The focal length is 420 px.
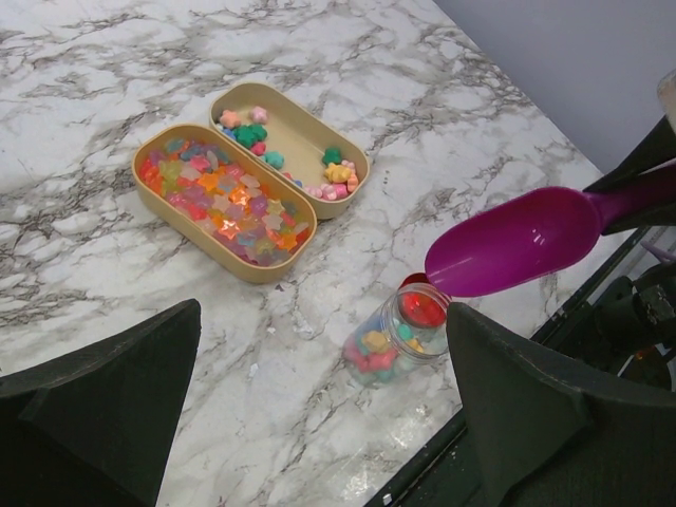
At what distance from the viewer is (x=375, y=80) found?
62.8cm

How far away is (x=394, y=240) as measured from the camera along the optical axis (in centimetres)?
50.1

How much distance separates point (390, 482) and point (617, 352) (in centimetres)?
33.8

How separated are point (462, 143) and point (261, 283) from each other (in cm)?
38.5

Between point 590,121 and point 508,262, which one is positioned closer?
point 508,262

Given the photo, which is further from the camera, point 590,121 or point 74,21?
point 590,121

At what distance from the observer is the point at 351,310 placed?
442 millimetres

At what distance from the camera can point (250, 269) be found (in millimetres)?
392

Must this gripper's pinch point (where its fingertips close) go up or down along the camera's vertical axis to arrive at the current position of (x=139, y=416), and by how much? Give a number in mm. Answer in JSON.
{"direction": "down", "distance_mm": 21}

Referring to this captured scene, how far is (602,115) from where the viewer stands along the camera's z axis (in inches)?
27.18

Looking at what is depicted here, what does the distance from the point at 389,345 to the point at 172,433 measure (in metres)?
0.241

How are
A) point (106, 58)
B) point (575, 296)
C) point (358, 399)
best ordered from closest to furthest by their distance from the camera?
point (358, 399) → point (106, 58) → point (575, 296)

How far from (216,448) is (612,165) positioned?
74.9 centimetres

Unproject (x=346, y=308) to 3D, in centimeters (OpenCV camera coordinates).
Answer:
(0.6, 5.3, 44.2)

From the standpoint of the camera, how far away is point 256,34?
23.52 inches

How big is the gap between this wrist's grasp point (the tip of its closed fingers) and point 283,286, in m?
0.288

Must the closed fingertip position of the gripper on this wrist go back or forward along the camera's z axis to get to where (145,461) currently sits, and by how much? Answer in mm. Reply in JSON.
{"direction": "back", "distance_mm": 42}

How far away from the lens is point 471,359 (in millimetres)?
121

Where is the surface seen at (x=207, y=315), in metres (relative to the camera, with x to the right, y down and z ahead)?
(-0.128, 0.054, 0.395)

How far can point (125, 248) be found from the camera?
1.313 ft

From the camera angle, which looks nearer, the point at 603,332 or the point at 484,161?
the point at 603,332

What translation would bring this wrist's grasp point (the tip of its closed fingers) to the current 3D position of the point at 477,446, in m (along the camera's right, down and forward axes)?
(0.045, 0.034, -0.033)

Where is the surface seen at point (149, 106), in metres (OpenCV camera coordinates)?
(-0.226, -0.180, 0.484)

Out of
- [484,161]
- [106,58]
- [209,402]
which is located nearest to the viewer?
[209,402]

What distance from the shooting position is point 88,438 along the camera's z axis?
0.083 metres

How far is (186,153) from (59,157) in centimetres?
12.8

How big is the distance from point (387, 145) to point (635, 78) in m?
0.417
